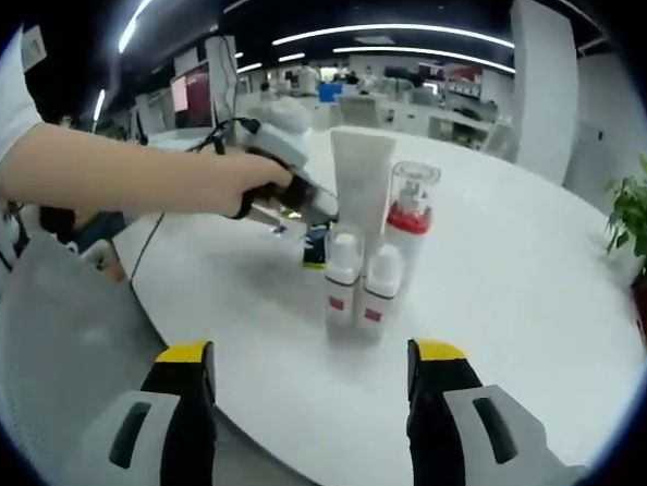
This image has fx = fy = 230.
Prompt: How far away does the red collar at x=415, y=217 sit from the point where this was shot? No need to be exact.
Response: 18 centimetres

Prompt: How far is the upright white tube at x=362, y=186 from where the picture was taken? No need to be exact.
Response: 20 centimetres

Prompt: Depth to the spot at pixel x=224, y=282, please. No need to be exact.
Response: 31 centimetres

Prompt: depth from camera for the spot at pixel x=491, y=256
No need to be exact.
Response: 32 centimetres

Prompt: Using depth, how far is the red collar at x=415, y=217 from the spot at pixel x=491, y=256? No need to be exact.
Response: 26 centimetres

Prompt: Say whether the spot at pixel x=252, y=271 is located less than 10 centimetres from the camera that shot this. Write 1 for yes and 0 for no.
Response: 0

